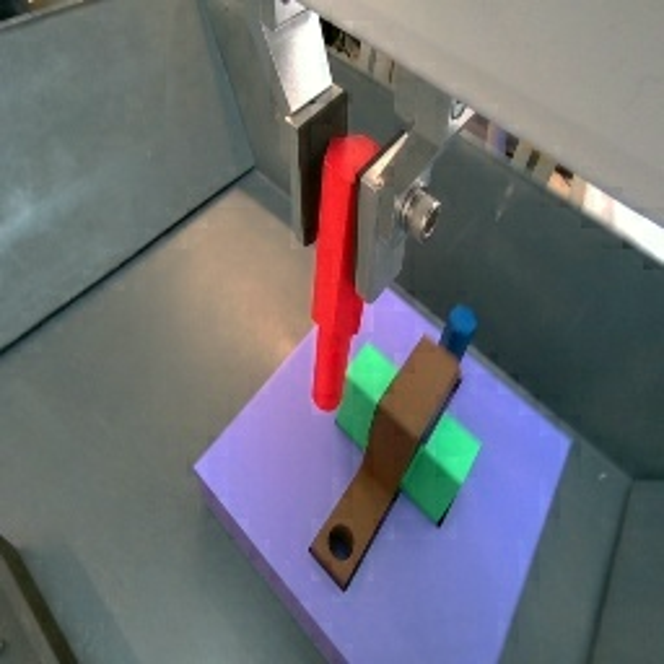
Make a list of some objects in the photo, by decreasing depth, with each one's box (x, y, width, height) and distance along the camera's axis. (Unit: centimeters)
- blue peg: [438, 303, 39, 58]; 31.9 cm
- purple board: [197, 293, 374, 371]; 28.5 cm
- green block: [337, 345, 143, 179]; 28.0 cm
- brown bracket: [309, 337, 150, 254]; 27.1 cm

